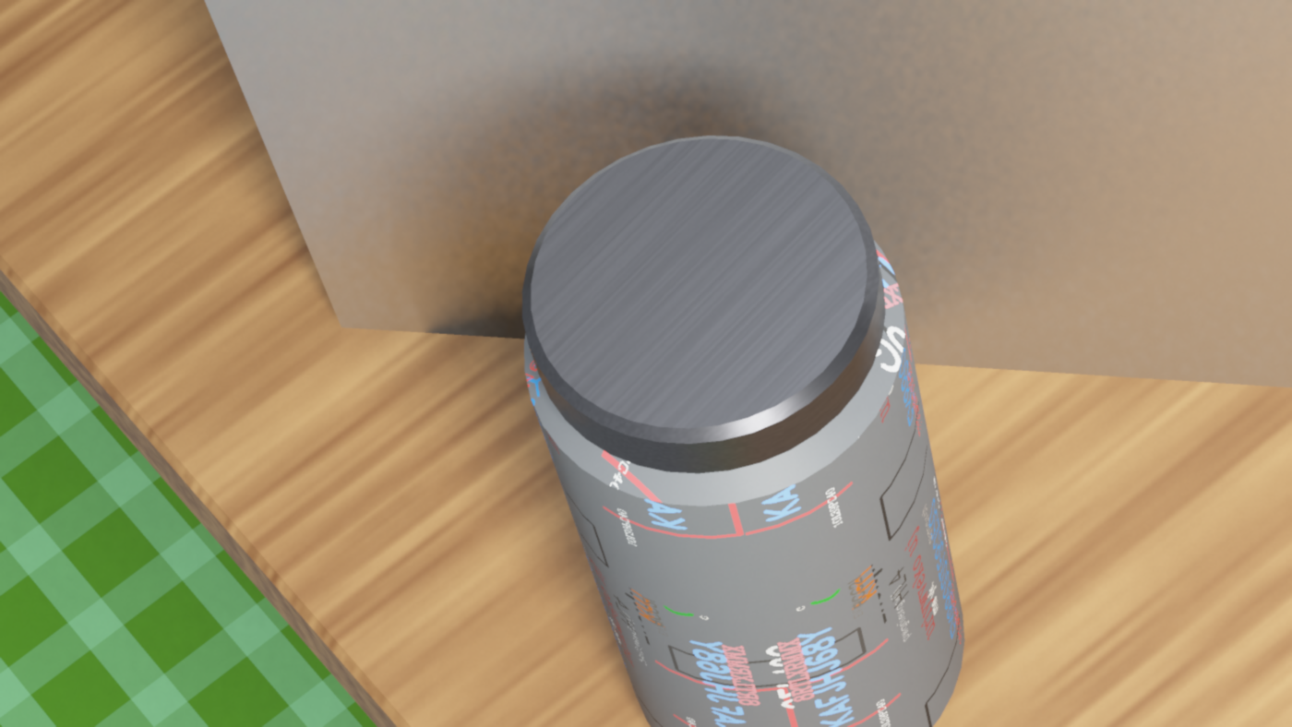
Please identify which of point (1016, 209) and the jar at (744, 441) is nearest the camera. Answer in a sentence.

Between point (1016, 209) and the jar at (744, 441), the one that comes first in depth is the jar at (744, 441).

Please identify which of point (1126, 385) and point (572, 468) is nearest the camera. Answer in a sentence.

Between point (1126, 385) and point (572, 468), the one that comes first in depth is point (572, 468).

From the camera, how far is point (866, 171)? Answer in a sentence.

From the viewpoint of this photo, point (866, 171) is 845 mm away.

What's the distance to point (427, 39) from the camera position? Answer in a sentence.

Relative to the camera, point (427, 39) sits at a depth of 829 mm.

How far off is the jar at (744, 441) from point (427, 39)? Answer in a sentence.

The distance separating point (427, 39) and the jar at (744, 441) is roughly 137 mm.

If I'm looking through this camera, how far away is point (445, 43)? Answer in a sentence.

Point (445, 43) has a depth from the camera of 829 mm.

